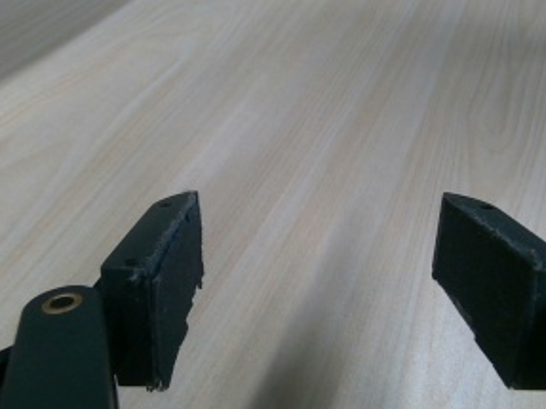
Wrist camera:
What is the direct line distance between the spot at [46, 160] and the spot at [474, 147], in centimetres?
18.9 centimetres
farther from camera: the spot at [543, 295] or the spot at [429, 246]?
The spot at [429, 246]
Depth to the spot at [189, 354], please. [centimetres]
13.2 centimetres
What's the distance from my viewpoint to the spot at [474, 147], in centimetres?
19.2 centimetres
Depth of the spot at [46, 160] minus depth of the spot at [145, 246], in centimetres?
9.2 centimetres
What's the length of the vector from the spot at [347, 122] to the spot at [189, 354], in centimetres?
12.3 centimetres
Measure the spot at [145, 246] to the spot at [543, 295], straight line. [centimetres]
6.9 centimetres
Estimate the camera's range to the spot at [347, 122]. [centimetres]
19.4 centimetres
